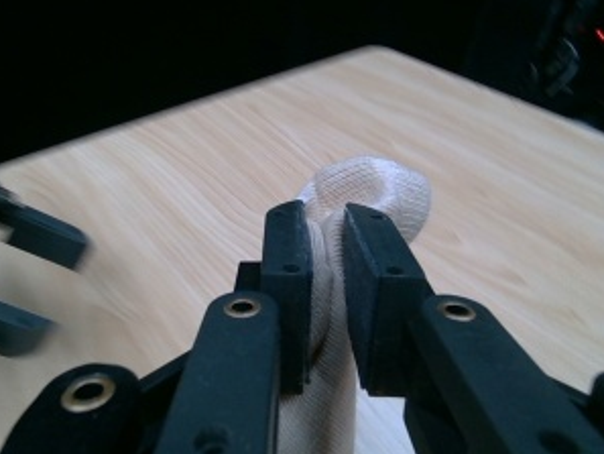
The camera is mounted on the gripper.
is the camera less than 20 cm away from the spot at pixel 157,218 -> no
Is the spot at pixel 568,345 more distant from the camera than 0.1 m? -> yes
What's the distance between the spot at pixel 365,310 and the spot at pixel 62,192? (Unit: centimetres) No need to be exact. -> about 33 cm
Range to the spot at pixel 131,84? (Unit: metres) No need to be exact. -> about 1.03 m
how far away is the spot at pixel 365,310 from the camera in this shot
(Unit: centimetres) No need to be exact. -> about 8 cm
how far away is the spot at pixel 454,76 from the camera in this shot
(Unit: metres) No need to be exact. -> about 0.52 m
